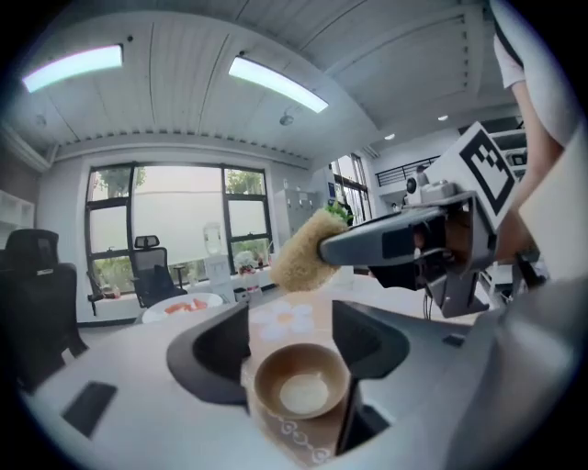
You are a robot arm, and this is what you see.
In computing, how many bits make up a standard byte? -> Eight bits
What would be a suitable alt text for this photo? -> A fisheye view of a robotic gripper holding a fuzzy tan object near a brown bowl on a table in a bright room.
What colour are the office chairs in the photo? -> Black
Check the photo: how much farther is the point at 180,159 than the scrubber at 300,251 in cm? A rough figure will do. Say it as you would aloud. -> One hundred seventy-seven centimetres
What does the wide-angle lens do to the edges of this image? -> It bends straight lines into curves and leaves the corners dark.
